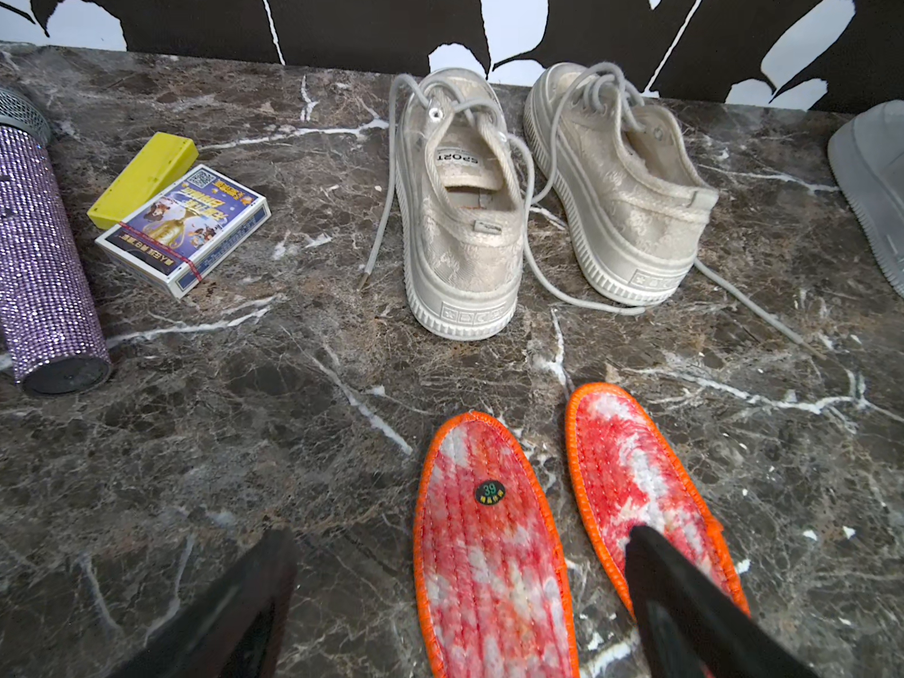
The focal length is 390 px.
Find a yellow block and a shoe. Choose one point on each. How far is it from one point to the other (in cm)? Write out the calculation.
Yellow block: pixel (163, 160), depth ~ 29.3 cm
Shoe: pixel (637, 198), depth ~ 26.5 cm
Offset across the image ~ 34.8 cm
Depth offset = 29.3 - 26.5 = 2.8 cm
Straight-line distance = sqrt(offset across the image**2 + depth offset**2) = sqrt(34.8**2 + 2.8**2) = 34.9 cm
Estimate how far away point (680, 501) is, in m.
0.223
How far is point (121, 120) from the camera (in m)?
0.329
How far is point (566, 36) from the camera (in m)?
0.429
